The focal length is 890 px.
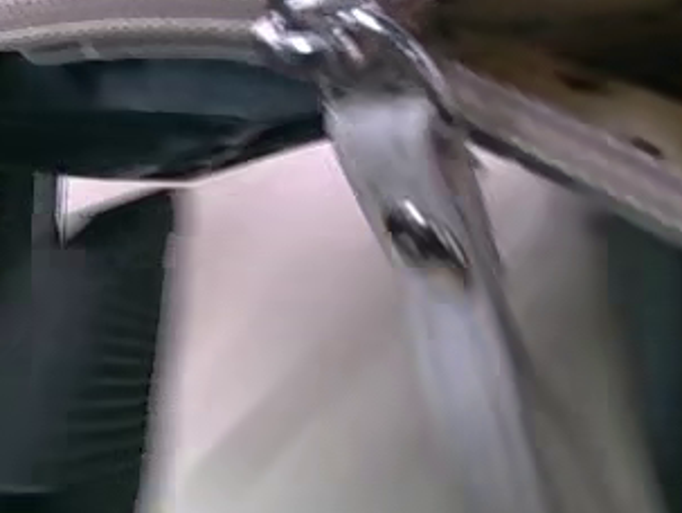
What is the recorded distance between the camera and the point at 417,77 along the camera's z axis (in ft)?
0.220

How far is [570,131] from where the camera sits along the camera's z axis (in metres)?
0.064

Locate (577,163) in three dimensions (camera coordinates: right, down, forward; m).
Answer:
(0.017, -0.007, 0.065)

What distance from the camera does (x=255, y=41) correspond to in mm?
75

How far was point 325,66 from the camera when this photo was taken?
69 mm

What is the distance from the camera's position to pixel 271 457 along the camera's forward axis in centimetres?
14.5

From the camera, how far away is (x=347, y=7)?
0.221 ft

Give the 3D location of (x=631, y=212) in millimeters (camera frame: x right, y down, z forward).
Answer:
(21, -3, 65)

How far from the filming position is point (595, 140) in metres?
0.064

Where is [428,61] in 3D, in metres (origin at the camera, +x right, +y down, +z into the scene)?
(0.007, -0.015, 0.068)

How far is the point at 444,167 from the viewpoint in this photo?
0.222ft

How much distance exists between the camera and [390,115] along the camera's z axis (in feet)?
0.223
